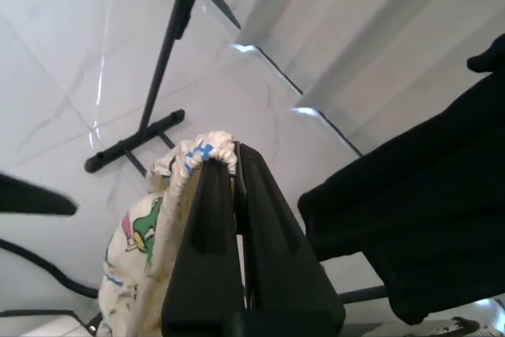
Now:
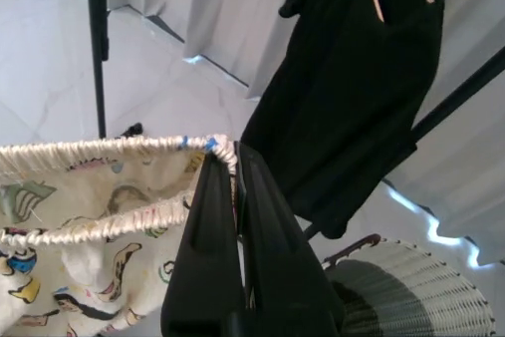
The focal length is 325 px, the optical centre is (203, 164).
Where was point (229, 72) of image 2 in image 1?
[282, 71]
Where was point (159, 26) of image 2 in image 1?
[215, 3]
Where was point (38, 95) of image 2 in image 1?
[74, 54]
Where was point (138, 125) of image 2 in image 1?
[181, 111]
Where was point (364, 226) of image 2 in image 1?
hidden
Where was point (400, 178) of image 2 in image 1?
hidden
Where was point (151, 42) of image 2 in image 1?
[204, 19]
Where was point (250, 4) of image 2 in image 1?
[329, 3]
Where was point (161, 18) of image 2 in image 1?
out of view
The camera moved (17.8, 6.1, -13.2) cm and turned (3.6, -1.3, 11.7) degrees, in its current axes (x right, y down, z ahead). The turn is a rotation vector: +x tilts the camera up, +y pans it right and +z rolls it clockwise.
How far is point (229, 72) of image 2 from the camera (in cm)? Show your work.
Match in image 1: (282, 71)
Lens distortion: small
With the camera's turn undone = (282, 71) rotated by (-3.6, 1.3, -11.7) degrees = (270, 78)
Parallax in x = 270 - 229 = 41 px
Pixels from centre = 270 - 203 = 67 px
Depth = (focal length * move right - pixels from centre * move ahead) / parallax = (325 * 17.8 - 67 * (-13.2)) / 41 = (5785 - (-884.4)) / 41 = 6669.4 / 41 = 162.7 cm
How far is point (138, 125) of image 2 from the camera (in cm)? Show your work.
Match in image 1: (181, 111)
Lens distortion: small
With the camera's turn undone = (181, 111) rotated by (-3.6, 1.3, -11.7) degrees = (180, 136)
Parallax in x = 180 - 138 = 42 px
Pixels from centre = 180 - 203 = -23 px
Depth = (focal length * move right - pixels from centre * move ahead) / parallax = (325 * 17.8 - (-23) * (-13.2)) / 42 = (5785 - 303.6) / 42 = 5481.4 / 42 = 130.5 cm
